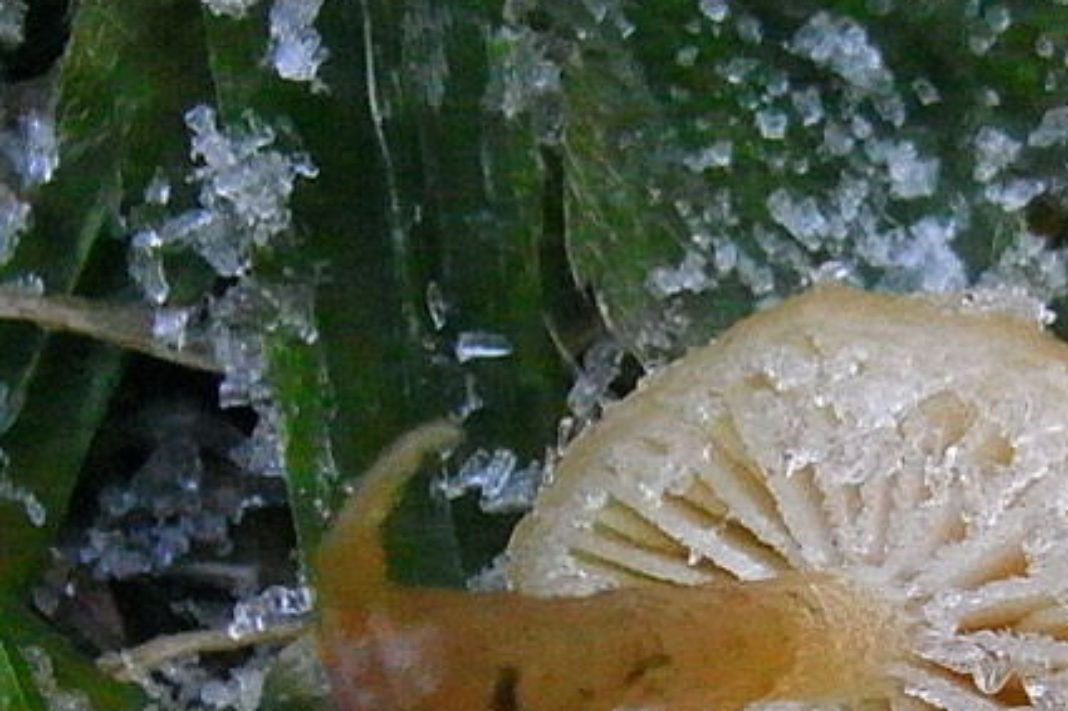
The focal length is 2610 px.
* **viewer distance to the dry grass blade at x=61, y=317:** 9 centimetres
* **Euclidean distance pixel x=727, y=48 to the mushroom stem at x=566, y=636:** 3 centimetres
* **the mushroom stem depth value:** 7 centimetres
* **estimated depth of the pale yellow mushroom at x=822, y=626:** 8 centimetres
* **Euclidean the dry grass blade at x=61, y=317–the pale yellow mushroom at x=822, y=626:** 3 centimetres
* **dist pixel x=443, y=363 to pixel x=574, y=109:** 1 centimetre
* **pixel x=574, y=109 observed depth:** 9 centimetres
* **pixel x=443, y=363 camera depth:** 9 centimetres
